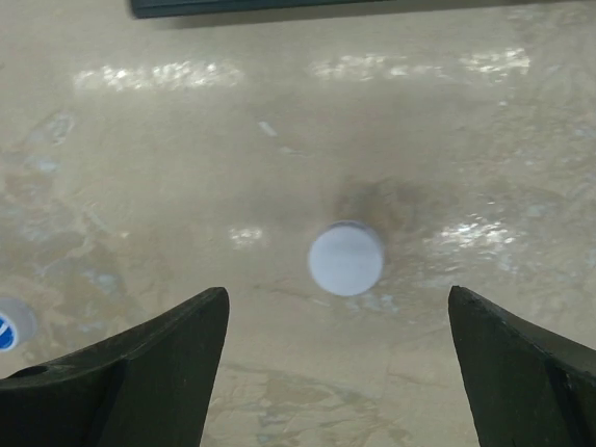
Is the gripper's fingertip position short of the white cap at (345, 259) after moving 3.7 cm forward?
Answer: Yes
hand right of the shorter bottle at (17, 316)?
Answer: Yes
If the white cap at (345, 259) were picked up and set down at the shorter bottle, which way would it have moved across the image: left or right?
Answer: Left
